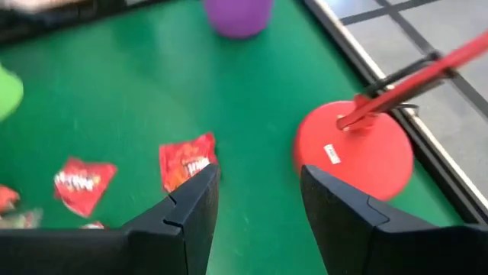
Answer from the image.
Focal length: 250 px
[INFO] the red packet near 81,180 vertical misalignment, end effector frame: down by 11.8 cm
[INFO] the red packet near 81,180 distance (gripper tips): 32.5 cm
